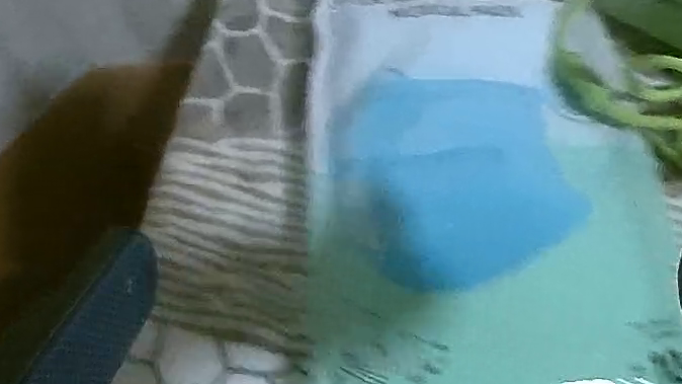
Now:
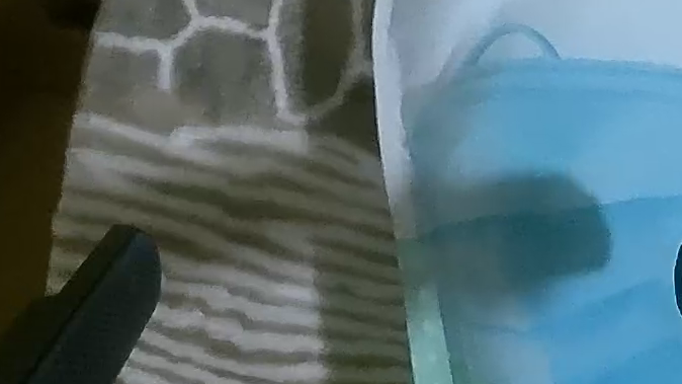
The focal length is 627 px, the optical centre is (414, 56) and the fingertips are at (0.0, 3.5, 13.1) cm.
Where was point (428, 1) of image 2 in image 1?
[342, 63]
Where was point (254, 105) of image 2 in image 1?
[262, 127]
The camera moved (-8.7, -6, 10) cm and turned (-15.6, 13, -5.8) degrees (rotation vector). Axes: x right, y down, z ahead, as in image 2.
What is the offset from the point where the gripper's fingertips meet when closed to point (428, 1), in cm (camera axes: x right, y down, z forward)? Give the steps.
Match in image 1: (342, 63)
Lens distortion: small
Corrected for the turn = (342, 63) rotated by (15.6, -13, 5.8) degrees = (194, -132)
Disparity in x = 194 - 428 = -234 px
Pixels from centre = 194 - 414 = -220 px
Depth = (focal length · move right - pixels from centre · move ahead) / disparity = (627 · (-8.7) - (-220) · 10) / (-234) = (-5454.9 - (-2200)) / (-234) = -3254.9 / (-234) = 13.9 cm
Right of the camera = (x - centre x) · depth / focal length = (428 - 414) · 13.9 / 627 = 0.3 cm
Down from the camera = (y - centre y) · depth / focal length = (1 - 56) · 13.9 / 627 = -1.2 cm
From the fingertips = (right, down, depth) - fingertips = (0.3, -1.2, 13.9) - (0.0, 3.5, 13.1) = (0.3, -4.7, 0.8) cm
Would the fingertips close on that exact spot? no
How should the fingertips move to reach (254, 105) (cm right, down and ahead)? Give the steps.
Match in image 1: (262, 127)
Lens distortion: small
Corrected for the turn = (262, 127) rotated by (15.6, -13, 5.8) degrees = (98, -72)
Disparity in y = -72 - 105 = -177 px
Pixels from centre = -72 - 56 = -128 px
Depth = (focal length · move down - pixels from centre · move ahead) / disparity = (627 · (-6) - (-128) · 10) / (-177) = (-3762 - (-1280)) / (-177) = -2482 / (-177) = 14.0 cm
Right of the camera = (x - centre x) · depth / focal length = (254 - 414) · 14.0 / 627 = -3.6 cm
Down from the camera = (y - centre y) · depth / focal length = (105 - 56) · 14.0 / 627 = 1.1 cm
From the fingertips = (right, down, depth) - fingertips = (-3.6, 1.1, 14.0) - (0.0, 3.5, 13.1) = (-3.6, -2.4, 0.9) cm
Would the fingertips close on that exact spot? no
